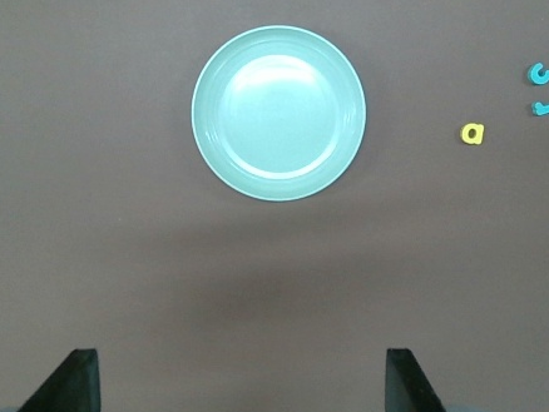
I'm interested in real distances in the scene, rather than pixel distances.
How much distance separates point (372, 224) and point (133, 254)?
0.30 metres

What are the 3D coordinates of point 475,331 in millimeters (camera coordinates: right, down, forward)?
(256, 159, 625)

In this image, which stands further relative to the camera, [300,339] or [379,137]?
[300,339]

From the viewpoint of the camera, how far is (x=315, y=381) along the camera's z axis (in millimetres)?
636

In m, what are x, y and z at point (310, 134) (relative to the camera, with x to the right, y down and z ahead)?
(0.042, -0.084, 0.568)

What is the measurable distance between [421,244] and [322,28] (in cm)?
28.8

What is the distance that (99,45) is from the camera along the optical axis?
552mm

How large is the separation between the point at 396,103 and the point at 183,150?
0.850ft

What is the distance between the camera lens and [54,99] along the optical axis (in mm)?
564

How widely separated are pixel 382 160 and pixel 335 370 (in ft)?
0.90

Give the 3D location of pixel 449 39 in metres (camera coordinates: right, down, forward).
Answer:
(0.204, -0.195, 0.554)

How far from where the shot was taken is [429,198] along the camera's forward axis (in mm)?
591

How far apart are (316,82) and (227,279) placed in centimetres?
26.3

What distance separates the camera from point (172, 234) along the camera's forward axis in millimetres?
597

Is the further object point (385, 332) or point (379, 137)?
point (385, 332)

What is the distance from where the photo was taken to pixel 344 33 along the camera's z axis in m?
0.55

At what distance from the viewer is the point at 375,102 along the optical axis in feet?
1.86

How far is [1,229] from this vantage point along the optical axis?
0.59 metres

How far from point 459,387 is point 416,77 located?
40.0 centimetres

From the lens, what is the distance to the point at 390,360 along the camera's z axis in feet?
0.50

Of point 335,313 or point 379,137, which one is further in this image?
point 335,313
